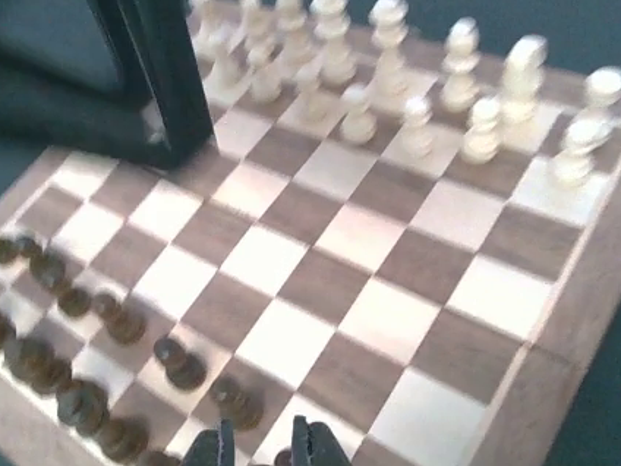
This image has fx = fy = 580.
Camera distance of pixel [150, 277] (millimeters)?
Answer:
256 millimeters
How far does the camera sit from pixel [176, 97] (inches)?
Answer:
4.8 inches
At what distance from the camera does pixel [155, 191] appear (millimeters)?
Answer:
287 millimeters
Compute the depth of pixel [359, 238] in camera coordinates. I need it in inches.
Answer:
9.9 inches
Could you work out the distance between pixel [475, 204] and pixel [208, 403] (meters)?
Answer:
0.139 meters
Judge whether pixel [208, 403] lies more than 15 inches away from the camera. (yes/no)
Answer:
no
